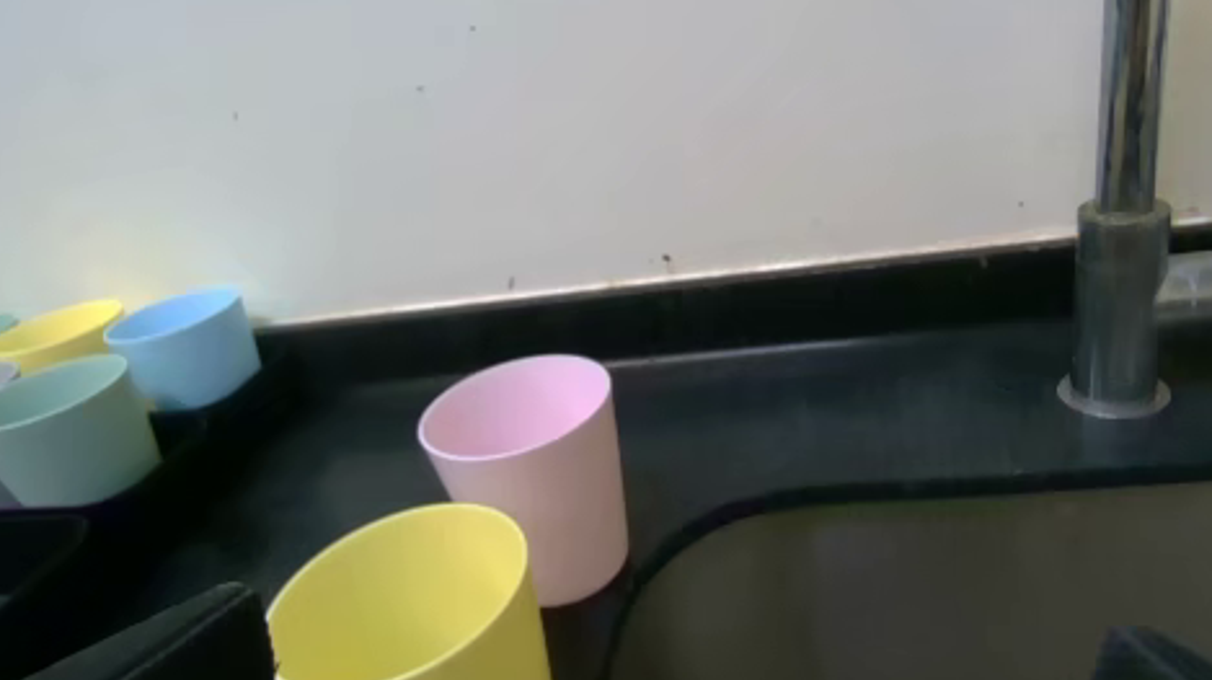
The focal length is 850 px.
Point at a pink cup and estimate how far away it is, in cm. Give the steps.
Location: (489, 422)
Edge pixels: (448, 491), (618, 473)
Apparent span = √((618 - 448)² + (491 - 473)²) = 171 px
Physical span ≈ 6.5 cm
Depth = focal length × physical span / apparent span = 850 × 6.5 / 171 = 32.3 cm
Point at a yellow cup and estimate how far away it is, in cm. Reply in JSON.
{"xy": [52, 337], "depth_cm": 52.6}
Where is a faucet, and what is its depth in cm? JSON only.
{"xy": [1143, 290], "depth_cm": 36.7}
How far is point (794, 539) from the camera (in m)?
0.386
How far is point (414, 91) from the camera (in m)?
0.485
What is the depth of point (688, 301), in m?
0.502
